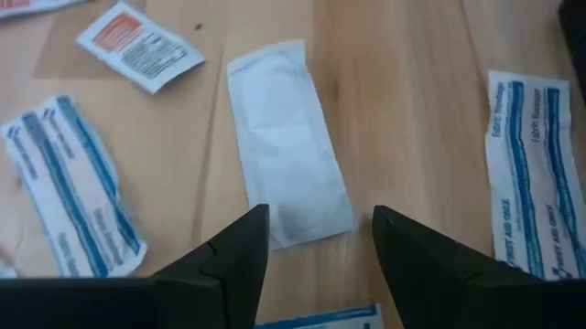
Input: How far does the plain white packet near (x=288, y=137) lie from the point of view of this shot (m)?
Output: Estimated at 0.123 metres.
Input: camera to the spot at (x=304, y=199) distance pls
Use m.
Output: It's roughly 0.114 metres from the lens.
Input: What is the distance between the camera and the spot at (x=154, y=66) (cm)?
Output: The depth is 13.6 centimetres.
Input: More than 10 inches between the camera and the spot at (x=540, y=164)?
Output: No
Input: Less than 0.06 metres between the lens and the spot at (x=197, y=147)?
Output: No
